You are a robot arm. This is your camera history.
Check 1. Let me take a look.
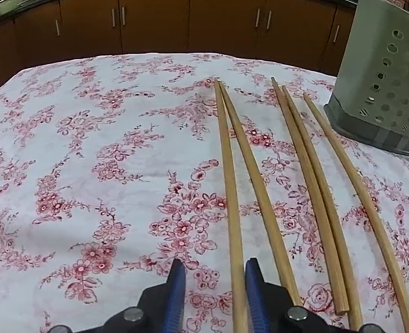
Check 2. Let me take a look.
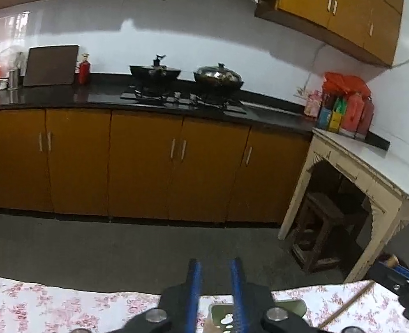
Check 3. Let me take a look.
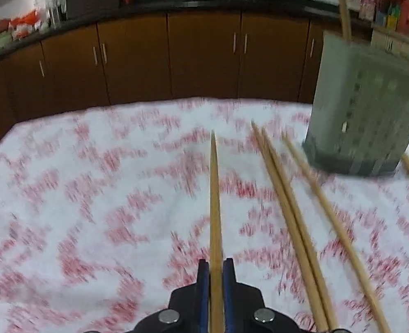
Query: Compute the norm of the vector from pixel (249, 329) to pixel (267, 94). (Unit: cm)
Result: 151.6cm
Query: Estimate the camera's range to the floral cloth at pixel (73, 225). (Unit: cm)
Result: 20.9cm
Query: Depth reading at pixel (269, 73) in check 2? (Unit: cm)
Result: 185.0cm
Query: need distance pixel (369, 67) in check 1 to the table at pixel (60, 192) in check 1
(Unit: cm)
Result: 26.9cm
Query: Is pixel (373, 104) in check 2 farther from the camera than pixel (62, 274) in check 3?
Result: yes
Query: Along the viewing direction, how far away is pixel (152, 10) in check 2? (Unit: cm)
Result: 152.8cm
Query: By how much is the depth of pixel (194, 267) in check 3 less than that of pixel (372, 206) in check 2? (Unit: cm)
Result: 72.4cm
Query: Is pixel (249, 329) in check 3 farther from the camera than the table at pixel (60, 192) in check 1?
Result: no
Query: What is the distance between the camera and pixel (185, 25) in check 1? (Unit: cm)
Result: 120.9cm
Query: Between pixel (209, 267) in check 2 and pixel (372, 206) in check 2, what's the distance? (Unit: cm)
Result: 91.5cm
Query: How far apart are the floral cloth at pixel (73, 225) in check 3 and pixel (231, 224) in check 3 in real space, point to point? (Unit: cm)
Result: 14.7cm
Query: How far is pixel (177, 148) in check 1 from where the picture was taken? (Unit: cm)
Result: 19.5cm
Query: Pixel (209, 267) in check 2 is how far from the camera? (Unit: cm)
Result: 132.2cm
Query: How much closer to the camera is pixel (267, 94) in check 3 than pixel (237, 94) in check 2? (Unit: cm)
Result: 42.0cm
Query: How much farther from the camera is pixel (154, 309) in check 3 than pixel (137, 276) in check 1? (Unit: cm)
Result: 3.0cm
